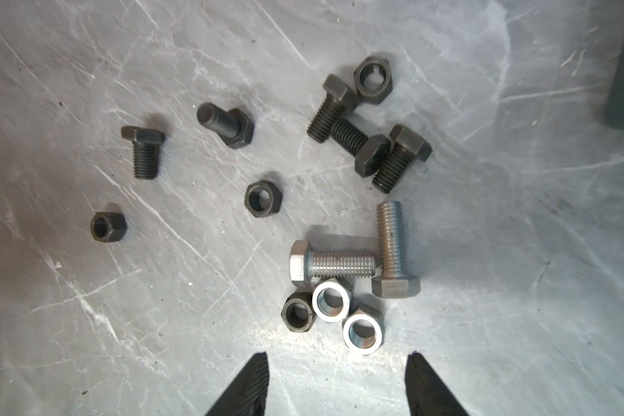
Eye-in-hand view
If the robot picked up the black nut at (262, 206), which horizontal direction would it need to carry it to reach the screw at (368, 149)?
Answer: right
In this wrist-camera shot, is the black nut at (262, 206) to the right or the left of the dark hex nut at (373, 63)?
Answer: left
Which direction on screen, down or up, brings the screw to the dark hex nut at (373, 63)?
Answer: up
To head to the dark hex nut at (373, 63), should the black nut at (262, 206) move down or up in the image?
Answer: up
Will moving the gripper forward by 7 in overshoot the black nut at (262, 206) at the fingertips? Answer yes or no.
Answer: yes
